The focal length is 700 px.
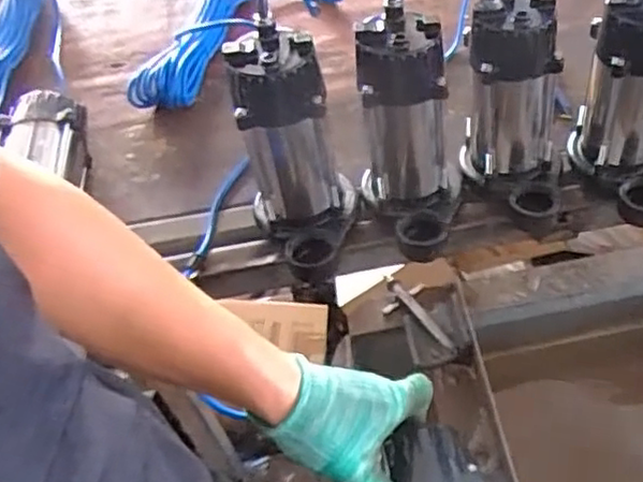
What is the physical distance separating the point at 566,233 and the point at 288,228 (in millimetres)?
338

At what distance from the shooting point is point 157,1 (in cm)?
114.1

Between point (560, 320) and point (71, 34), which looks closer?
point (560, 320)

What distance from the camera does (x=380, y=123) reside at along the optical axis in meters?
0.731

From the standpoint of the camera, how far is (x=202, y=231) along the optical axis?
2.786ft

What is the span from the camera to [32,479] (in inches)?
11.44

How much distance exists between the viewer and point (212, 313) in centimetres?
48.7

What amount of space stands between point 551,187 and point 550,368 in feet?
0.841

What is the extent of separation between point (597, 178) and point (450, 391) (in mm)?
305

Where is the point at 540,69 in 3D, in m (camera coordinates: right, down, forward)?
(0.219, -0.172, 0.664)

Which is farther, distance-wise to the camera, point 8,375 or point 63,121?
point 63,121

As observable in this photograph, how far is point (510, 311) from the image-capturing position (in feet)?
2.377

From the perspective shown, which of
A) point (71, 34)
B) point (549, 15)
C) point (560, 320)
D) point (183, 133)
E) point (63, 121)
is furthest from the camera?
point (71, 34)

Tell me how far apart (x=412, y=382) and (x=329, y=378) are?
79 millimetres

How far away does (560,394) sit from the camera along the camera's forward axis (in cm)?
85.7

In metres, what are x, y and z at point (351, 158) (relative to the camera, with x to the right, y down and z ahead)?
(0.040, -0.107, 0.891)

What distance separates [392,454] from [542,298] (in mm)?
255

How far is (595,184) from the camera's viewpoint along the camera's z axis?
77.5cm

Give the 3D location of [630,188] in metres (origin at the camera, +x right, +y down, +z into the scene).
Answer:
(0.351, -0.059, 0.748)

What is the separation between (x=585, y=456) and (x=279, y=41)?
1.895ft

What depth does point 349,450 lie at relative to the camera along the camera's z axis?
507mm

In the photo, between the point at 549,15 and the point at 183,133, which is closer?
the point at 549,15

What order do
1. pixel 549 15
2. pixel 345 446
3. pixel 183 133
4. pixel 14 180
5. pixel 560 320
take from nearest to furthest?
pixel 14 180
pixel 345 446
pixel 549 15
pixel 560 320
pixel 183 133
